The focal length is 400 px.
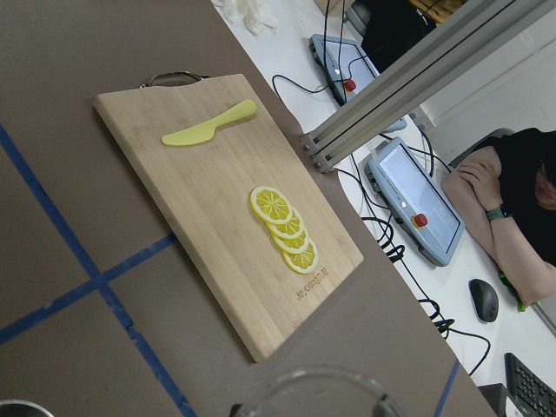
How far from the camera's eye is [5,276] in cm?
31.6

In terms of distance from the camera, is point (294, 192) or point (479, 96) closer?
point (294, 192)

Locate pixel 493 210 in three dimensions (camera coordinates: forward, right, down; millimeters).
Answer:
(1083, 577, 9)

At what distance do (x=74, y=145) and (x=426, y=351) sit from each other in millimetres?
549

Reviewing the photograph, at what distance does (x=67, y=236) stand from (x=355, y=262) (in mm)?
366

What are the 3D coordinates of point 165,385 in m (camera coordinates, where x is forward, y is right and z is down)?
(0.355, -0.100, 0.158)

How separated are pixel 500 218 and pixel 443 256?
0.284 m

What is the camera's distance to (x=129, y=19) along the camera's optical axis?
0.528 m

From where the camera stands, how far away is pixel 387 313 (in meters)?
0.588

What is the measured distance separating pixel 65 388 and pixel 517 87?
7.816ft

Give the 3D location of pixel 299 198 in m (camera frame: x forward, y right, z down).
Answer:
(0.551, 0.028, -0.012)

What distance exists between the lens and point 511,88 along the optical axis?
2.094m

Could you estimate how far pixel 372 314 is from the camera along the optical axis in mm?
566

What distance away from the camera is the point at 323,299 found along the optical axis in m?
0.496

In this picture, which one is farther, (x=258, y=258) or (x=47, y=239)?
(x=258, y=258)

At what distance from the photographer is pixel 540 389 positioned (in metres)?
0.946

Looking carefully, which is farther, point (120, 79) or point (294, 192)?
point (294, 192)

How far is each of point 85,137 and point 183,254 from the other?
0.156m

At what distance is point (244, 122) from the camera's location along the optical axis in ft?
1.806

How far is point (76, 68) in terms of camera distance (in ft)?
1.453

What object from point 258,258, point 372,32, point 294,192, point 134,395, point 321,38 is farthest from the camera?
point 372,32

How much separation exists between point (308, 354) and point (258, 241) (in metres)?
0.144

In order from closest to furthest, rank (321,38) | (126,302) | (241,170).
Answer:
1. (126,302)
2. (241,170)
3. (321,38)
